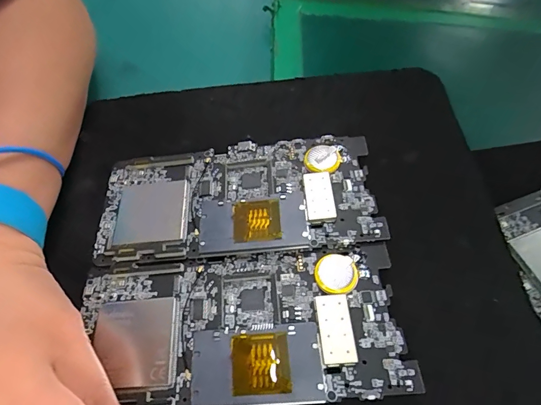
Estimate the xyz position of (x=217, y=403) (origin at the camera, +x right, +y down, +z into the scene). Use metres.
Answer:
(-0.023, 0.086, 0.159)

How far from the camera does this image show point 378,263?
0.187 m

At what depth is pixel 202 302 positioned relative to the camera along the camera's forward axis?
18.5 centimetres

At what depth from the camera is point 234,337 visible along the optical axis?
171 millimetres

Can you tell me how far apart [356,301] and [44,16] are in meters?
0.251

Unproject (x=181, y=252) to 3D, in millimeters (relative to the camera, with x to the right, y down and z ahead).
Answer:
(-48, 27, 196)

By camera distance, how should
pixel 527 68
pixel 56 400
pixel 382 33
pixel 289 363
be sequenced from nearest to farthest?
pixel 56 400 → pixel 289 363 → pixel 382 33 → pixel 527 68

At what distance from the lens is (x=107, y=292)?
191 millimetres

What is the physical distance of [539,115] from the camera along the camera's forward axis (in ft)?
1.563

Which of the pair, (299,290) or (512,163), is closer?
(299,290)

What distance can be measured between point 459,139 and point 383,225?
0.076m

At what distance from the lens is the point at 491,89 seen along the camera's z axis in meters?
0.449

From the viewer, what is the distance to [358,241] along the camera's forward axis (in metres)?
0.192

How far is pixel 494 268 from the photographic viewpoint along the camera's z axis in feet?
0.643

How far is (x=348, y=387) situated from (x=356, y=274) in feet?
0.166

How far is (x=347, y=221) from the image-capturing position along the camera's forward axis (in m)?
0.197

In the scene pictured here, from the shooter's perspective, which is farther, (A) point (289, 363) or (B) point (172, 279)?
(B) point (172, 279)

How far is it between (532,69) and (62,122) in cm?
44.3

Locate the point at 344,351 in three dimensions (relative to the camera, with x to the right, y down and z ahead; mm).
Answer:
(31, 64, 164)

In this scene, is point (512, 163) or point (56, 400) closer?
point (56, 400)

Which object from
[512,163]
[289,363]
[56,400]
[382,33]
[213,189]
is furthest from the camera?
[382,33]

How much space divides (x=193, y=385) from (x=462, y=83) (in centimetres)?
43.6

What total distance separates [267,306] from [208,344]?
0.033m
